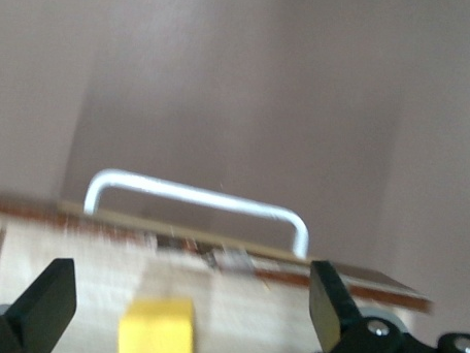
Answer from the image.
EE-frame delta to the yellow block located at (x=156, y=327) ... Left by 1 inch, then down by 4 inches, then forward by 5 inches
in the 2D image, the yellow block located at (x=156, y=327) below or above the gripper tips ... Below
